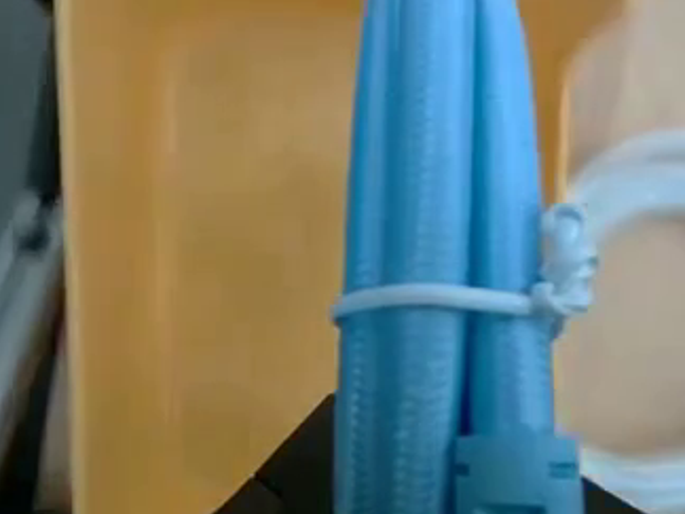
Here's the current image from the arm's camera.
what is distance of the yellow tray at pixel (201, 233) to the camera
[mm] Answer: About 226 millimetres
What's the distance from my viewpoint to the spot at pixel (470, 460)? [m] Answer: About 0.063 metres
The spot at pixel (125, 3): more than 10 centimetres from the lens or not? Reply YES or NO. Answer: YES
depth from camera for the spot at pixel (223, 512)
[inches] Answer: About 2.5 inches
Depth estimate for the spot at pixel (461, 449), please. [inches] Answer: About 2.5 inches
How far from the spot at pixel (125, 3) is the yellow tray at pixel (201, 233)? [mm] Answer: About 77 millimetres
